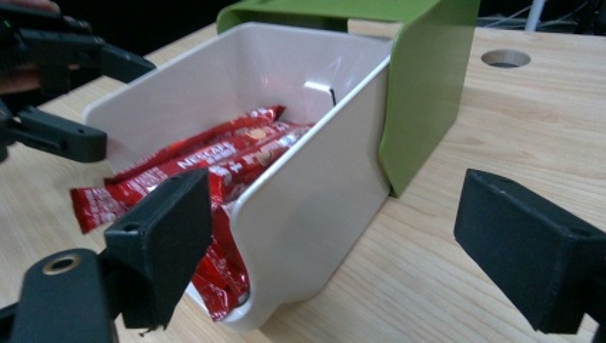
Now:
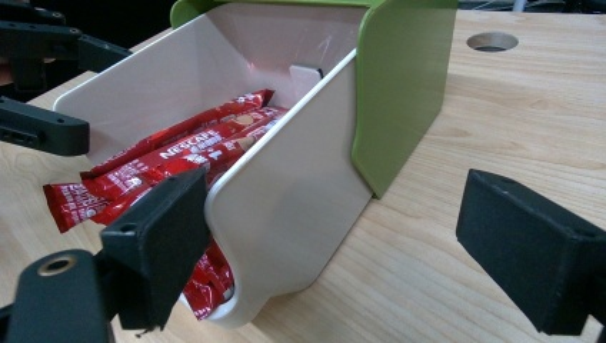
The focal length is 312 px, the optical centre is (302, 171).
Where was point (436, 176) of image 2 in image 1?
[451, 179]
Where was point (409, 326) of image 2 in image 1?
[424, 310]
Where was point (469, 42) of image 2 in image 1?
[483, 58]
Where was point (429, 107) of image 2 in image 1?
[446, 116]
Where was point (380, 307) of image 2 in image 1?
[398, 293]
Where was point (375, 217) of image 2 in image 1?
[392, 214]
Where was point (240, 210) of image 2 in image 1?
[289, 190]
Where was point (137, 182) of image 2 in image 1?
hidden
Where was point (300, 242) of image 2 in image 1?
[330, 227]
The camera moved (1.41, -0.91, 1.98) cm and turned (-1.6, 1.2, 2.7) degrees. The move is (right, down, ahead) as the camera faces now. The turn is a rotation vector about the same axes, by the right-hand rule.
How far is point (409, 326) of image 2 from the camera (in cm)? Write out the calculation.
In image 1: (424, 310)
Lens distortion: small
Without the rotation = (424, 310) rotated by (1.6, -1.2, -2.7) degrees = (421, 293)
Disparity in y = 293 - 326 = -33 px
Pixels from centre = 293 - 171 = 122 px
Depth = (focal length · move down - pixels from centre · move ahead) / disparity = (312 · (-0.91) - 122 · 1.98) / (-33) = (-283.92 - 241.56) / (-33) = -525.48 / (-33) = 15.9 cm
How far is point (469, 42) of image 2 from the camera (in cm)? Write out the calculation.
In image 1: (483, 58)
Lens distortion: small
Without the rotation = (483, 58) rotated by (1.6, -1.2, -2.7) degrees = (471, 41)
Disparity in x = 471 - 469 = 2 px, too small to triangulate
Depth ≈ 35.7 cm
